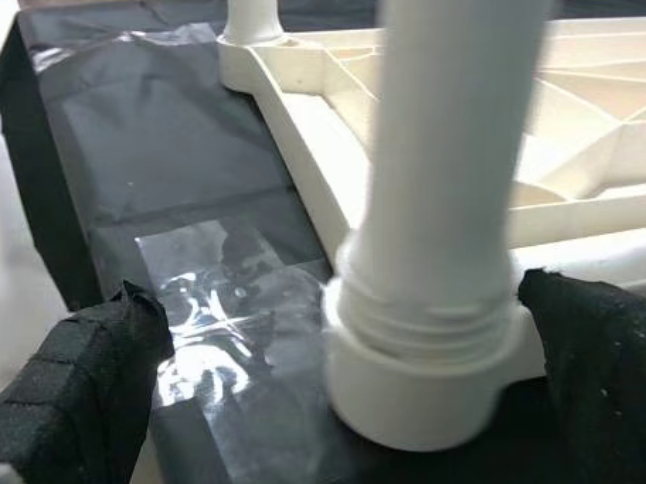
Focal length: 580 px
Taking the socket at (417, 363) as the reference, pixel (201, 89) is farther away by 285 millimeters.
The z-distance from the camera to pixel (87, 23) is 630 millimeters.
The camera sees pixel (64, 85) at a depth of 457 millimeters.
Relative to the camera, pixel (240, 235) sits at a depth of 271 millimeters.
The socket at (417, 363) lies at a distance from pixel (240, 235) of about 135 millimeters.
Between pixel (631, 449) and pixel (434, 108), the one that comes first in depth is pixel (631, 449).
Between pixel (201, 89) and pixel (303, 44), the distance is 87 millimeters.
